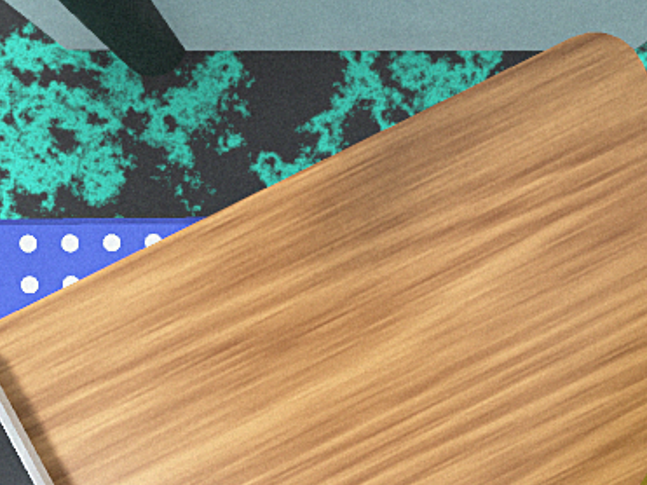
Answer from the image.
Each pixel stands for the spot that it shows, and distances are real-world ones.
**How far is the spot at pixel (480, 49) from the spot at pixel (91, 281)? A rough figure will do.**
85 cm.

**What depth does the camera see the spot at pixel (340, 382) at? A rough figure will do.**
23 cm.

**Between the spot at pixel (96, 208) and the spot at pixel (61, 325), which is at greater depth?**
The spot at pixel (96, 208).

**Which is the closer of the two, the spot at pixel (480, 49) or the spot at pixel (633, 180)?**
The spot at pixel (633, 180).

